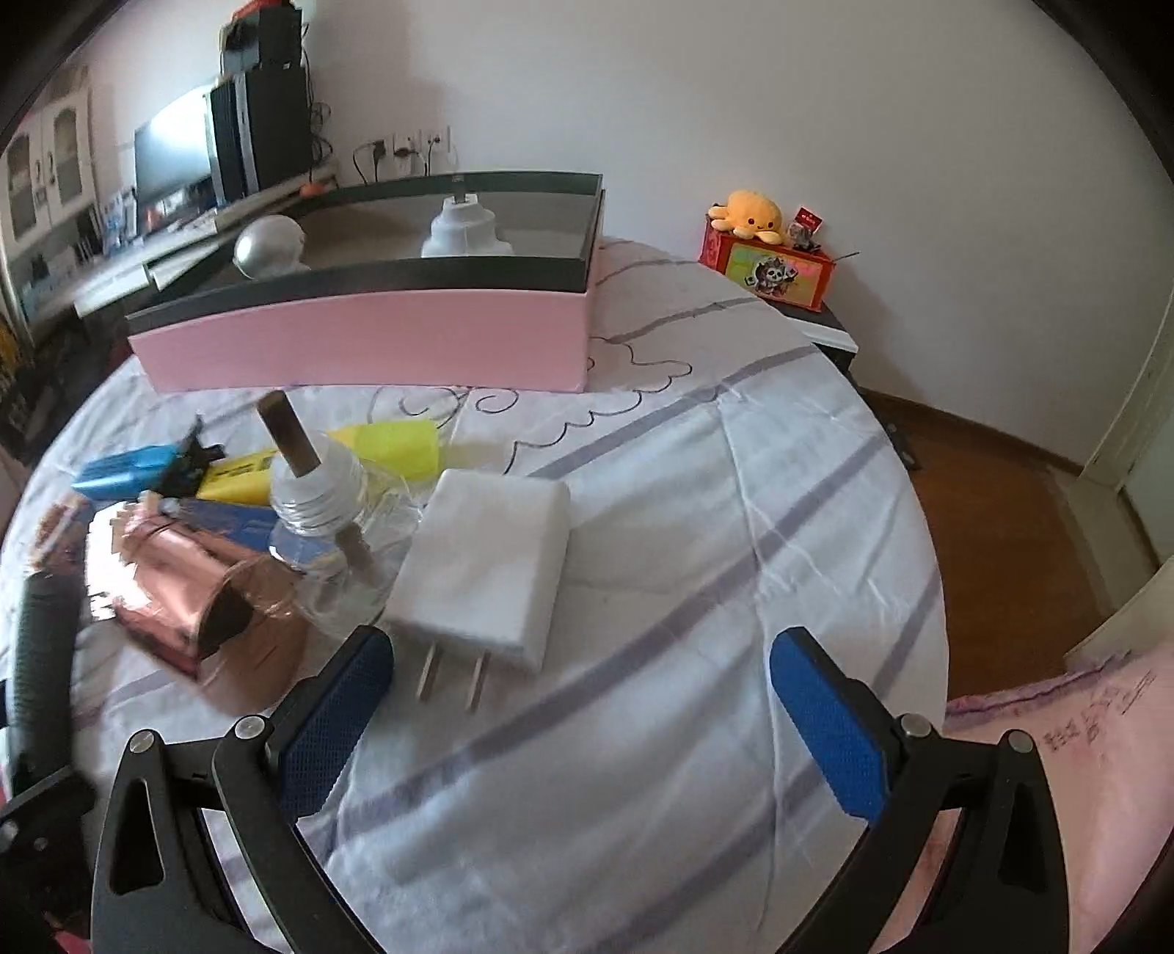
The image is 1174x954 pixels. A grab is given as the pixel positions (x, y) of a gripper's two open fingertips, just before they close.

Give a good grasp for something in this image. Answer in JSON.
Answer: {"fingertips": [[480, 725], [517, 466]]}

